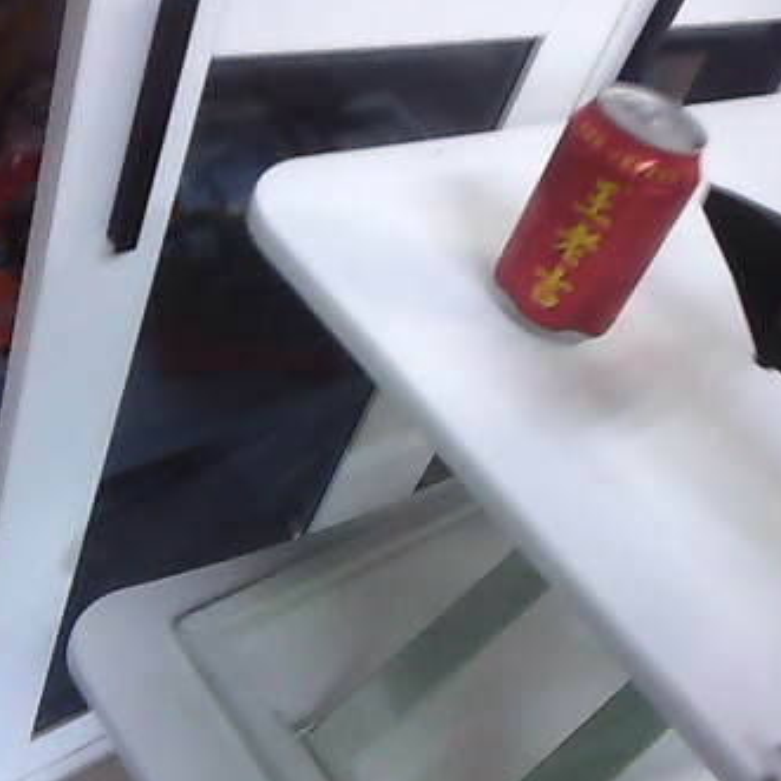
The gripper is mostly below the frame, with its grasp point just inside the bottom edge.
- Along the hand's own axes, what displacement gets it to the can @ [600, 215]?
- 7.3 centimetres right; 10.2 centimetres down; 37.2 centimetres forward
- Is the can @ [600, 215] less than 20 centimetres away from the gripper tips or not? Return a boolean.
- False
